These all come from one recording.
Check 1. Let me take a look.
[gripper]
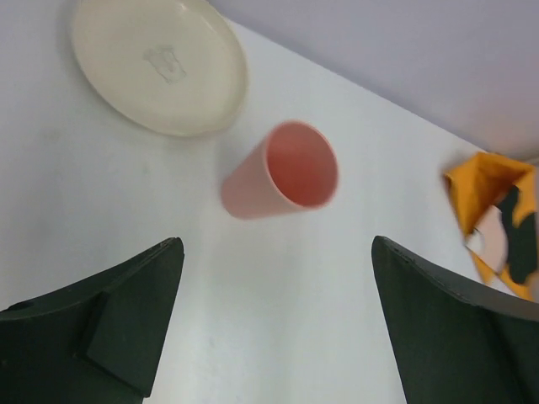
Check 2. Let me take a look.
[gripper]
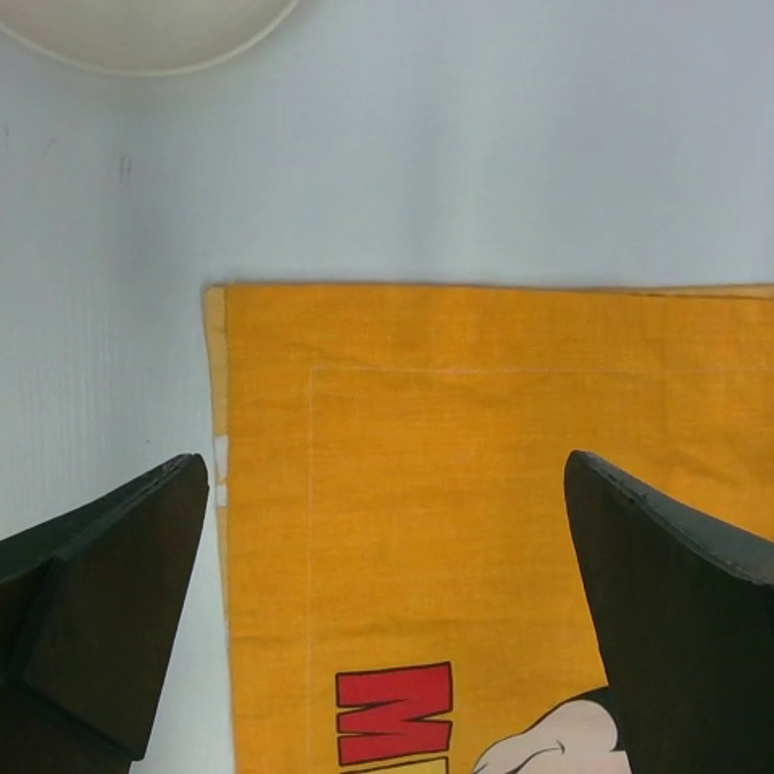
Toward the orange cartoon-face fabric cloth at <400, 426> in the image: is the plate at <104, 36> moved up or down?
down

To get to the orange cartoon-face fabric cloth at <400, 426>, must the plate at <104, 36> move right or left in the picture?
right

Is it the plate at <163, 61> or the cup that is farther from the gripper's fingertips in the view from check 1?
the plate

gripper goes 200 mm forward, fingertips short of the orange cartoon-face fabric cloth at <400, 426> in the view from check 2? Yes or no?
no

